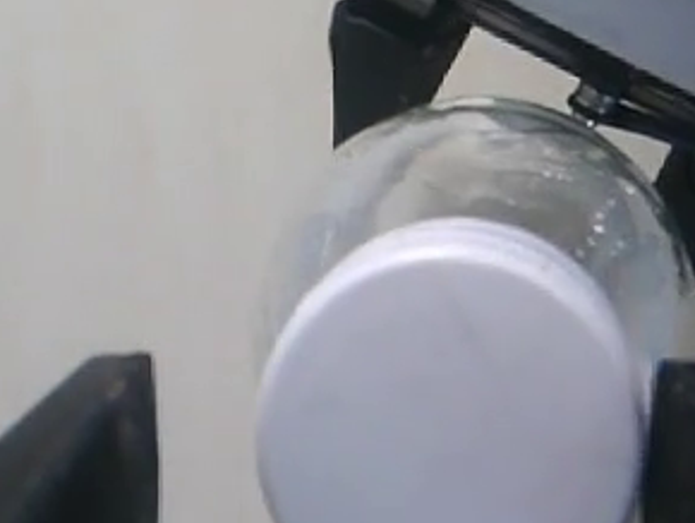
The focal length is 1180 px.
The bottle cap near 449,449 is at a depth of 11.9 cm.
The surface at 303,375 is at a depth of 12.2 cm.
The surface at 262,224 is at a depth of 38.1 cm.
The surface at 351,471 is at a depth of 12.1 cm.
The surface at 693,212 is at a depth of 24.0 cm.
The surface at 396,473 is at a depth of 12.0 cm.
